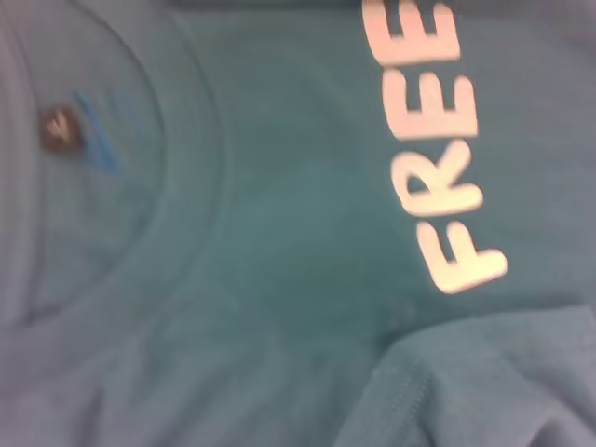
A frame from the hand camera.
Prompt: How far is the spot at (466,390) from where the picture was taken? Roughly is fine.
Response: 26 cm.

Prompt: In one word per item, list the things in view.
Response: Shirt

Prompt: What's the z-distance of the spot at (57,129) from the camera? Roughly is fine.
Response: 23 cm.

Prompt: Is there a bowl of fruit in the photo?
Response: No, there is no bowl of fruit in the photo.

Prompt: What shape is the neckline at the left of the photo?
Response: The neckline is a rounded curve.

